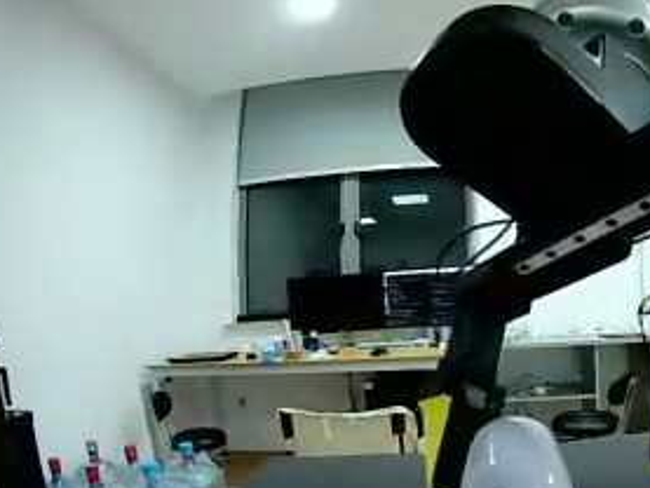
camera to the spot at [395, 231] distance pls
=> About 304.6 centimetres.
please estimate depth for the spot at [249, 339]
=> About 313.2 centimetres.
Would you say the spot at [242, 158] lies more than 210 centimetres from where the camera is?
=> Yes.
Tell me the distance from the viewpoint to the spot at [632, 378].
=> About 169.5 centimetres.
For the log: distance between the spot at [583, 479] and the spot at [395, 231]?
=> About 261.8 centimetres.
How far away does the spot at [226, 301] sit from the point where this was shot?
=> About 321.8 centimetres.
